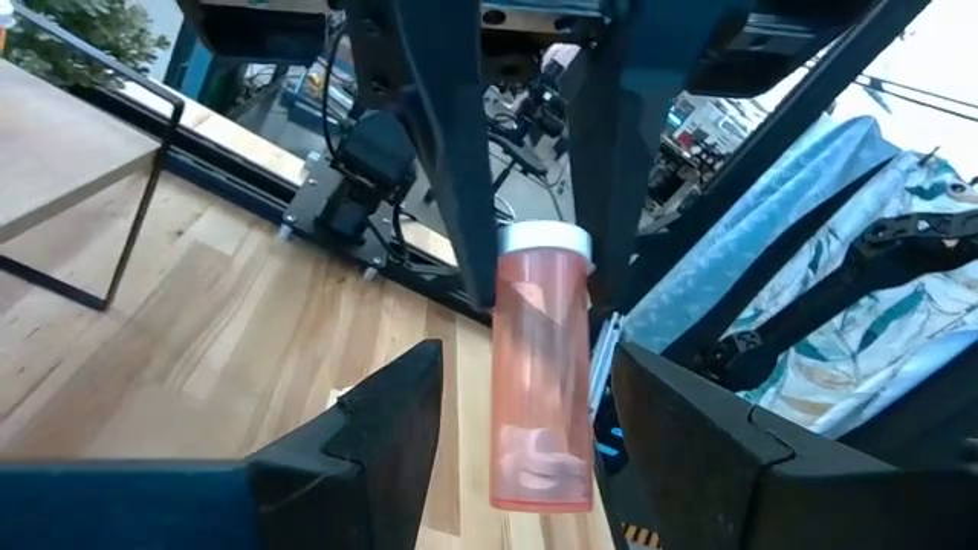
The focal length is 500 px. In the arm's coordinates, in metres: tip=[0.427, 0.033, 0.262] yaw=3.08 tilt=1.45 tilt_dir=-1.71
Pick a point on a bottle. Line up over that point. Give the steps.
Bottle: at (541, 460)
Spot straight below the gripper: (524, 381)
Error right in the image ≈ 0.012 m
Error up in the image ≈ -0.010 m
Image right, in the arm's axes = (cos(yaw), sin(yaw)) = (cos(3.08), sin(3.08)) = (-0.998, 0.062)
Image up, in the arm's axes = (-sin(yaw), cos(yaw)) = (-0.062, -0.998)
Move = error right × image right + error up × image up = 0.012 × (-0.998, 0.062) + (-0.010) × (-0.062, -0.998) = (-0.011, 0.011) m
New position = tip + move = (0.427, 0.033) + (-0.011, 0.011) = (0.416, 0.044) m
Distance to move = √((-0.011)² + 0.011²) = 0.016 m
Lined up before the move (within 0.02 m)? 0.016 < 0.02, so yes
